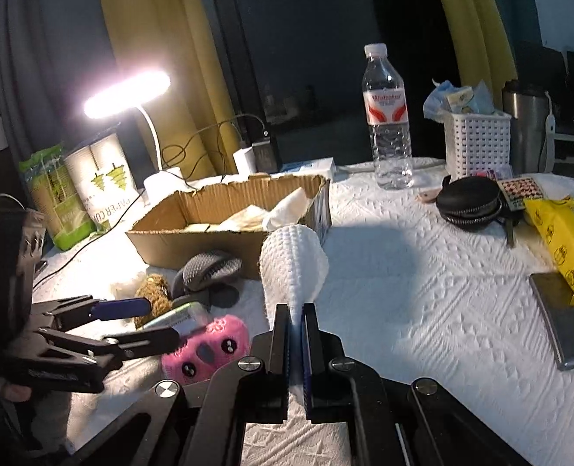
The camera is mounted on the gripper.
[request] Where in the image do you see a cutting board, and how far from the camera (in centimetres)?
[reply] not visible
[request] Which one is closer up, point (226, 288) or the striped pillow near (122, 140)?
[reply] not in view
